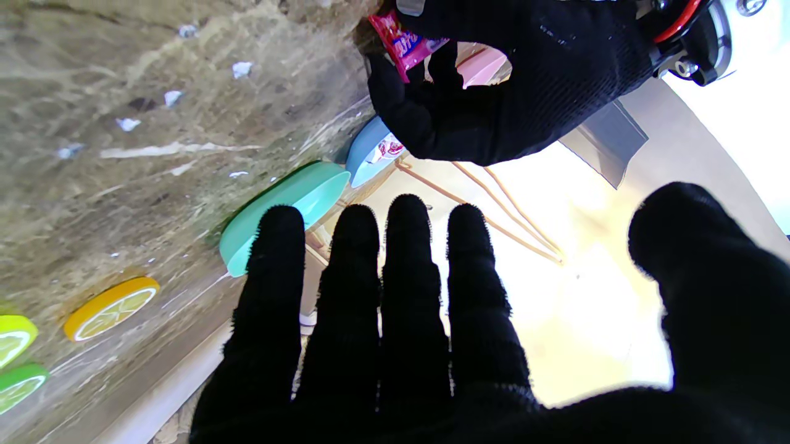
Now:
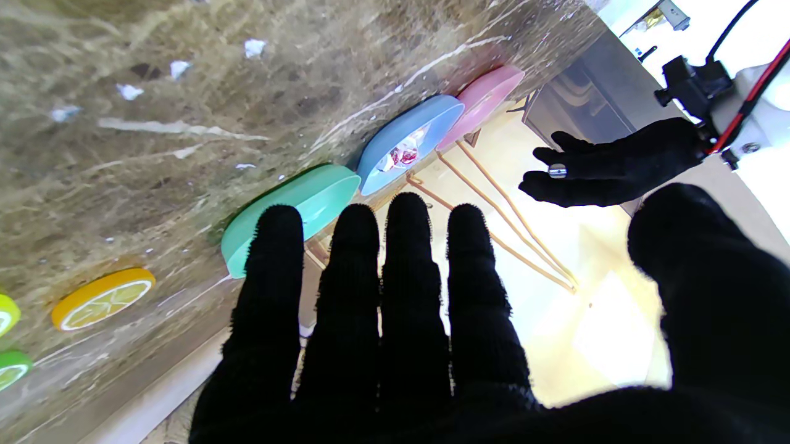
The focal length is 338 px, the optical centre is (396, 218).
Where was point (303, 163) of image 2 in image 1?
[294, 163]
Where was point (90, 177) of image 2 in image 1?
[95, 202]
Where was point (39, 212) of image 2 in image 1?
[50, 239]
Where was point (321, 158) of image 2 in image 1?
[310, 157]
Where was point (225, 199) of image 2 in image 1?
[221, 205]
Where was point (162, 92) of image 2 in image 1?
[157, 120]
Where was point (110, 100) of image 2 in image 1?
[111, 134]
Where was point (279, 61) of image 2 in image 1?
[265, 78]
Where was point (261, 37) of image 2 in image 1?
[247, 59]
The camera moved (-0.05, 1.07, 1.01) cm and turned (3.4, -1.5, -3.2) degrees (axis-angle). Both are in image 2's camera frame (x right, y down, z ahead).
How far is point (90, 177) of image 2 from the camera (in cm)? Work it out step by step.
In image 1: (95, 202)
Lens distortion: small
Corrected for the turn = (95, 202) rotated by (-3.4, 1.5, 3.2) degrees = (112, 206)
Shift in y = 206 - 177 = 29 px
Pixels from centre = 206 - 218 = -12 px
Depth = (focal length * move down - pixels from centre * move ahead) / shift = (338 * 1.07 - (-12) * 1.01) / 29 = (361.66 - (-12.12)) / 29 = 373.78 / 29 = 12.9 cm
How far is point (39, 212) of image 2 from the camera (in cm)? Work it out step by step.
In image 1: (50, 239)
Lens distortion: small
Corrected for the turn = (50, 239) rotated by (-3.4, 1.5, 3.2) degrees = (65, 240)
Shift in y = 240 - 212 = 28 px
Pixels from centre = 240 - 218 = 22 px
Depth = (focal length * move down - pixels from centre * move ahead) / shift = (338 * 1.07 - 22 * 1.01) / 28 = (361.66 - 22.22) / 28 = 339.44 / 28 = 12.1 cm
